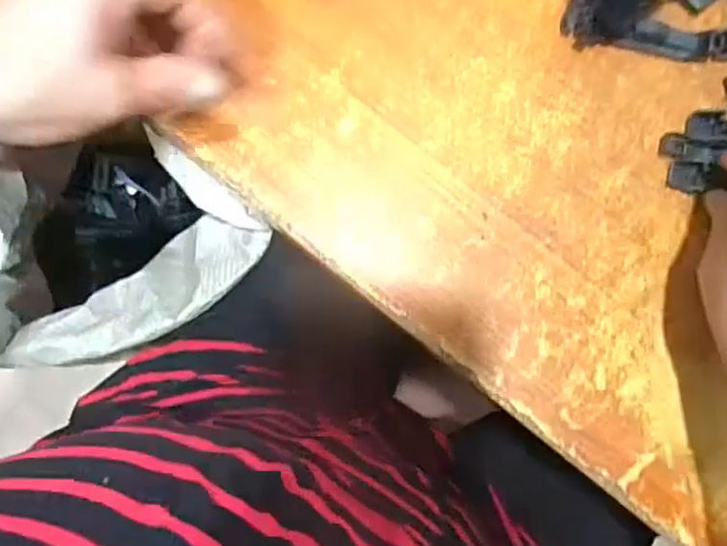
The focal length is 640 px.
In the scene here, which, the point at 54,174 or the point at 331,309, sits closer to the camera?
the point at 331,309

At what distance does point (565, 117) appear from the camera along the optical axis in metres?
0.390

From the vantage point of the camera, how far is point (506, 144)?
1.270 feet

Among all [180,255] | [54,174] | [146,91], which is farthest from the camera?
[54,174]

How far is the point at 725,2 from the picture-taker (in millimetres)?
399

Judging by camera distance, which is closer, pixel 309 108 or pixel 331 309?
pixel 309 108

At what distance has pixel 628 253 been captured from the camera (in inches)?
15.05

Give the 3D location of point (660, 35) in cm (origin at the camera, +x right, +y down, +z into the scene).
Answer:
(17.7, -14.2, 38.9)

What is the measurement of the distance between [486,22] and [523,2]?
0.026m

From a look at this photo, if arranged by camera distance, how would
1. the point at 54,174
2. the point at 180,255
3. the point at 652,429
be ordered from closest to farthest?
the point at 652,429 → the point at 180,255 → the point at 54,174

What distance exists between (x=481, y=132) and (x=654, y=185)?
0.356 ft

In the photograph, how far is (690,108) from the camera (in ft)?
1.281

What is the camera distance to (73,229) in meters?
0.808

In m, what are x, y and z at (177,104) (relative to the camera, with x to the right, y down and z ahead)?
(-0.087, -0.078, 0.298)

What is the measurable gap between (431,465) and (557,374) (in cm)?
20.0

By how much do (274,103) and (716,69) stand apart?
0.876ft

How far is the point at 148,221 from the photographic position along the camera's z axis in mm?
851

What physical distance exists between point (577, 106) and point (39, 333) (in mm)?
408

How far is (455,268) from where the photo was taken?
37.8 centimetres

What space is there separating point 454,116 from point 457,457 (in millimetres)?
292

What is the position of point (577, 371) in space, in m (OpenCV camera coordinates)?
(0.124, 0.057, 0.374)

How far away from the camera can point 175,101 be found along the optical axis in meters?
0.297
